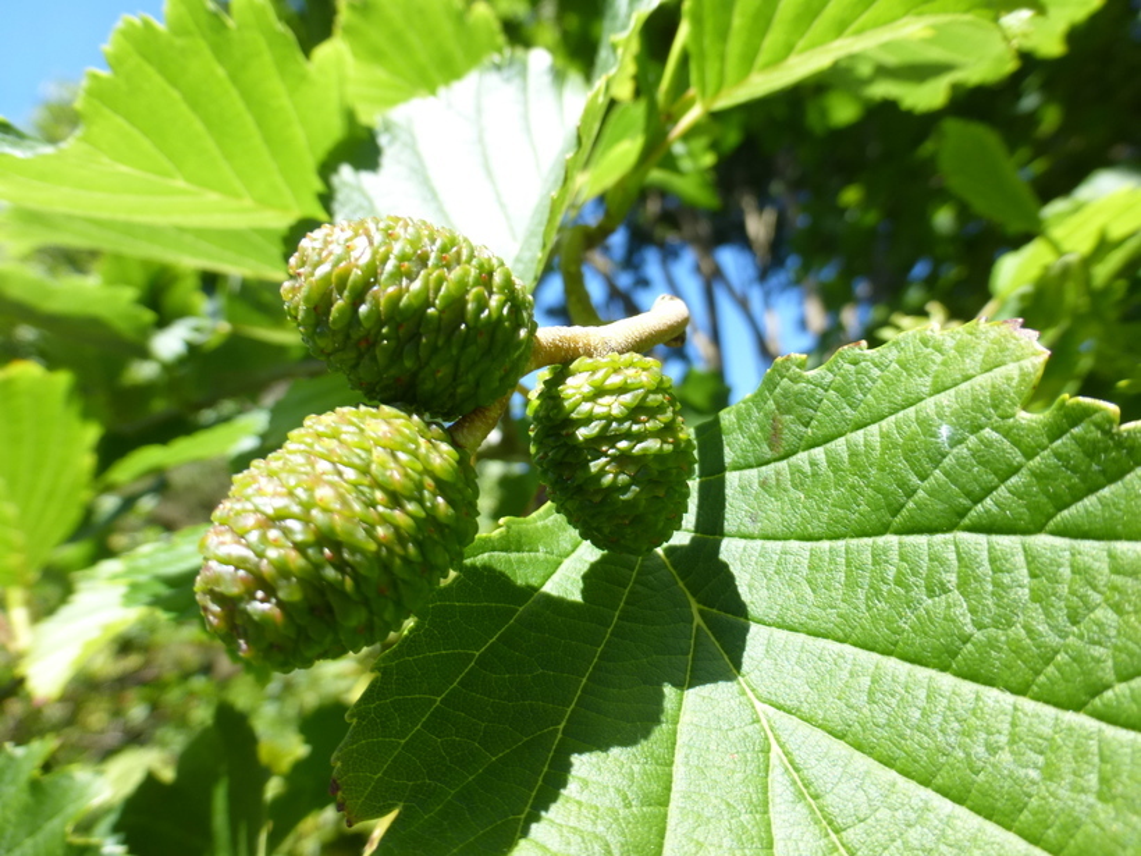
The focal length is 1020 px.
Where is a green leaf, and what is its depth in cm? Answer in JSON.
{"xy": [476, 159], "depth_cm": 12.3}
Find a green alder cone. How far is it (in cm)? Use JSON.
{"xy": [337, 536], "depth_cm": 6.9}
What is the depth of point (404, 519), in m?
0.07
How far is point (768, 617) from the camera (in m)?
0.08
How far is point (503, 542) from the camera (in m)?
0.09
